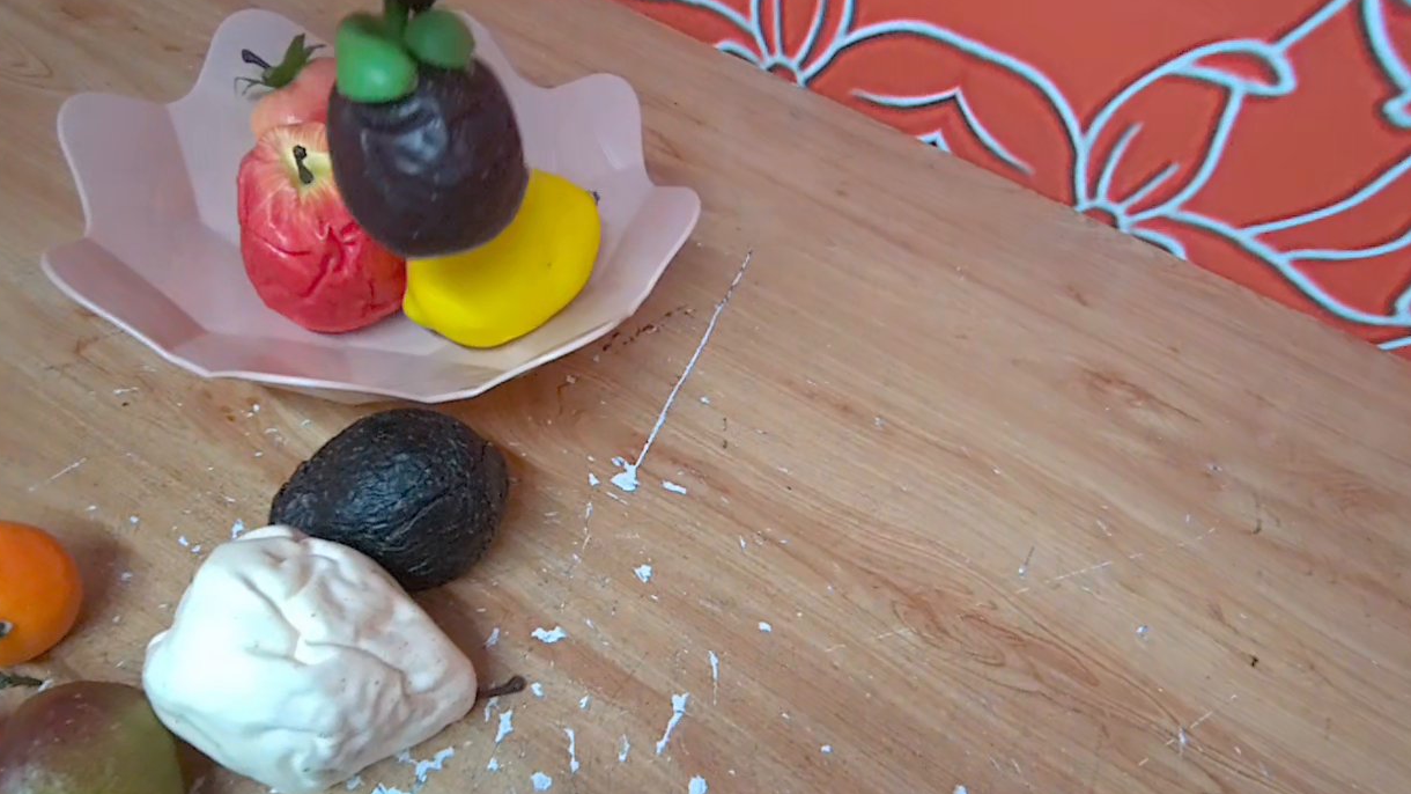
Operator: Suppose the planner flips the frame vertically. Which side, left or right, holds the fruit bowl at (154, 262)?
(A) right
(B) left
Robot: B
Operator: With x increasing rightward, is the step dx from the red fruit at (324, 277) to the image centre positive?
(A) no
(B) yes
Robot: B
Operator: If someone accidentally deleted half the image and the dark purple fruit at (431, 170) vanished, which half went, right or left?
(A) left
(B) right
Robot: A
